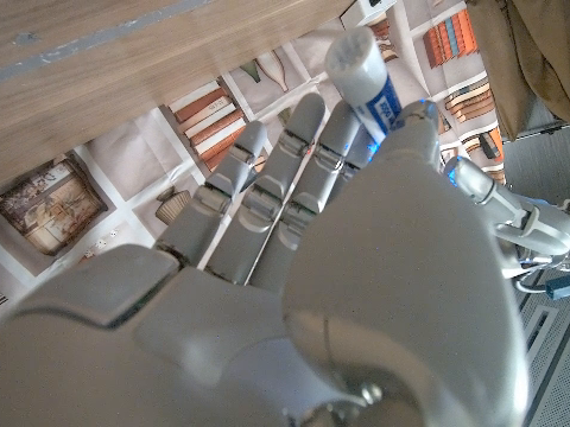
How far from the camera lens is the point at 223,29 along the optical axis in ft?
1.325

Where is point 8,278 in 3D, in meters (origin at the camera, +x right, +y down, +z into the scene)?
(-0.462, 0.101, 0.432)

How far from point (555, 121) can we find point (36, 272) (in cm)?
223.4

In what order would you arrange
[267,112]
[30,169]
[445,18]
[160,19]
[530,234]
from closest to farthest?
[530,234]
[160,19]
[30,169]
[267,112]
[445,18]

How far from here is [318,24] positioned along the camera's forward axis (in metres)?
0.679

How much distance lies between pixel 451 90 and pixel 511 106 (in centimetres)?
98.9

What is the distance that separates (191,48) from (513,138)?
6.345 ft

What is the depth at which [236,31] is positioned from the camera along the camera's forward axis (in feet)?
1.441

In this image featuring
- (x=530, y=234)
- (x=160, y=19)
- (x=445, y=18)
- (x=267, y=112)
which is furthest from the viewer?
(x=445, y=18)

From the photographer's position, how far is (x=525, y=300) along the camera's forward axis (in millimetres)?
1304

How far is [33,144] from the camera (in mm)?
368

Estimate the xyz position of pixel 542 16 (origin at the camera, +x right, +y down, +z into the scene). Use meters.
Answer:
(1.181, -0.838, 1.260)

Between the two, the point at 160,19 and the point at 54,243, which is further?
the point at 54,243

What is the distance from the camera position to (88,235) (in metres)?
0.468

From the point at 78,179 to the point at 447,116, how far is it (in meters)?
1.009

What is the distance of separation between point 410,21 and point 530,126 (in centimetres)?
129.7

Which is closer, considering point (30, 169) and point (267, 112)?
point (30, 169)

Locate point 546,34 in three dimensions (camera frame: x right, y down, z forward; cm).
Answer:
(121.6, -76.5, 127.1)

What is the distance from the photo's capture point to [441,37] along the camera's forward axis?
2.674ft

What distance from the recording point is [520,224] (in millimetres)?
186

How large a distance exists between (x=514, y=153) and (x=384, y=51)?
145.4cm

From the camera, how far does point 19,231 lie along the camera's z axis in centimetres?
43.6
